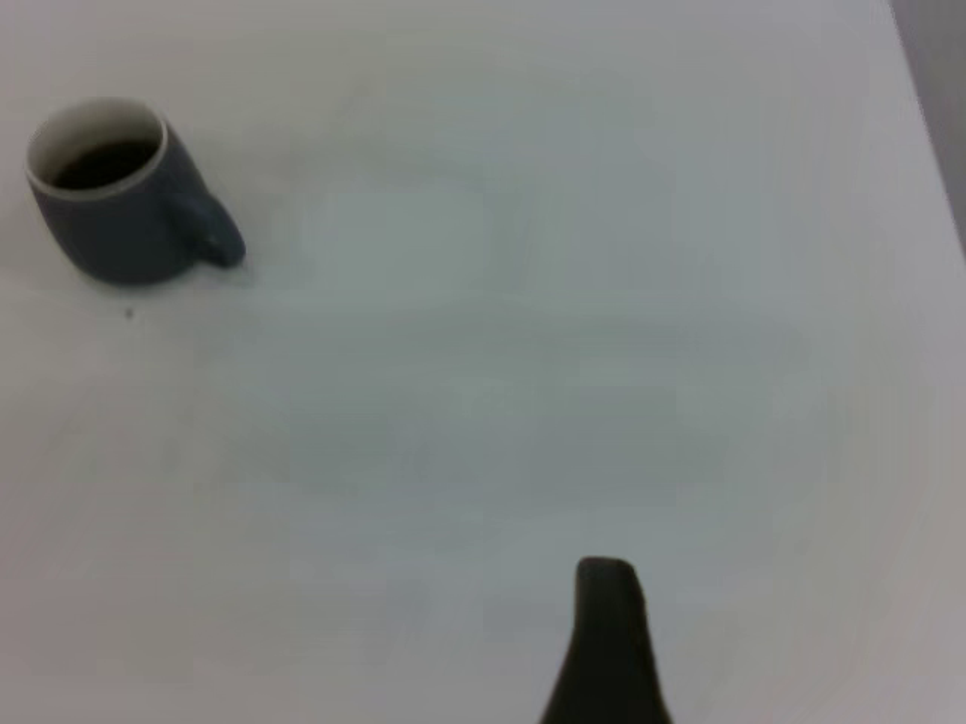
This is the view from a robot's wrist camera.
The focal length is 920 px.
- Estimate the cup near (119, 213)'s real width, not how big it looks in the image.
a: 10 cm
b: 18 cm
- a: 10 cm
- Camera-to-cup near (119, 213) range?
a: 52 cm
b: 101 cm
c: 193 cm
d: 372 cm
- a: 52 cm
